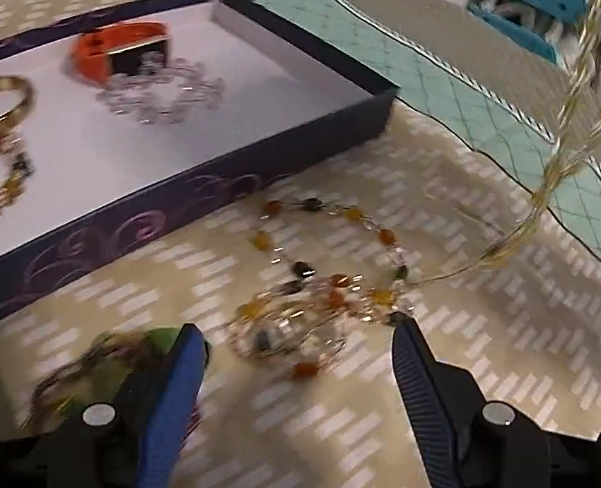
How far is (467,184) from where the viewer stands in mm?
226

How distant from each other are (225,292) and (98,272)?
5.2 cm

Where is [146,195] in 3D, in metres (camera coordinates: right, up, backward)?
(-0.056, 0.017, -0.150)

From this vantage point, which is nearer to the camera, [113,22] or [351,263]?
[351,263]

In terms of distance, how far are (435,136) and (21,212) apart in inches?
9.09

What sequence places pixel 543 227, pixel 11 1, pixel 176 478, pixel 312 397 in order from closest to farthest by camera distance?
pixel 176 478 < pixel 312 397 < pixel 543 227 < pixel 11 1

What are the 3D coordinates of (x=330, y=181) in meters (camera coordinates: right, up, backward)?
(0.015, 0.031, -0.212)

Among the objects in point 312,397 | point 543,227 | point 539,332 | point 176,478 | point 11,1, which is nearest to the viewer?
point 176,478

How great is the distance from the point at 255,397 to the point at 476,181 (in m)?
0.17

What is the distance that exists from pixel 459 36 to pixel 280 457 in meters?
0.42

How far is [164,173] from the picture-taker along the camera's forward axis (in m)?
0.20

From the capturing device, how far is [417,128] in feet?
0.83

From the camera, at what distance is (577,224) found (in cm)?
22.6

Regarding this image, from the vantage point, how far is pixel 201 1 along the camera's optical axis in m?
0.30

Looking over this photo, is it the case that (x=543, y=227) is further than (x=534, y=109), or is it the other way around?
(x=534, y=109)

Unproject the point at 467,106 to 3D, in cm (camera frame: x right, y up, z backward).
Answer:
(12.4, 10.1, -29.3)

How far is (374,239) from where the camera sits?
7.57 inches

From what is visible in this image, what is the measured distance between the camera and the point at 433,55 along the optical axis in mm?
342

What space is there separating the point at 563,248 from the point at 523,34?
2.308ft

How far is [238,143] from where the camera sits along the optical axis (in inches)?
8.58

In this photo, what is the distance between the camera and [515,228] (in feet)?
0.70

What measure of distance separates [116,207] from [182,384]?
0.07 m

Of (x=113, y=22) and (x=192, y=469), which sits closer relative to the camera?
(x=192, y=469)
